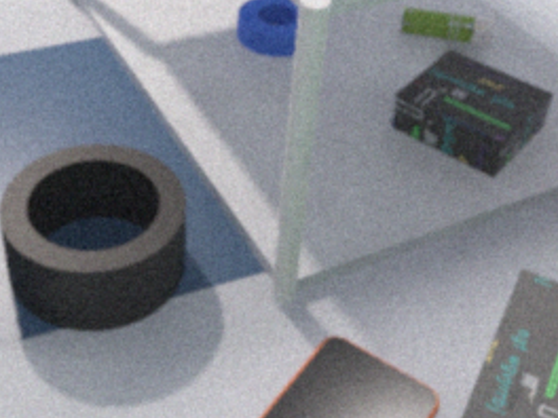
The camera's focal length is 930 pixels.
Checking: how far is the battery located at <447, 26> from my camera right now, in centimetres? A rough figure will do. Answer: 73 cm
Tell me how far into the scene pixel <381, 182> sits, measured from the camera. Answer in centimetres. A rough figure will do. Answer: 61 cm
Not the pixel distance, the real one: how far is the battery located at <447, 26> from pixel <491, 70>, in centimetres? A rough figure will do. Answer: 8 cm
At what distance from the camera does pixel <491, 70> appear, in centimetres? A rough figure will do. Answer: 67 cm
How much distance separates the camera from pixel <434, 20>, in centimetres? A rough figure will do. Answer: 73 cm
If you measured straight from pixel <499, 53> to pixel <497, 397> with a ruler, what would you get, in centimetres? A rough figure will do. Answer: 35 cm
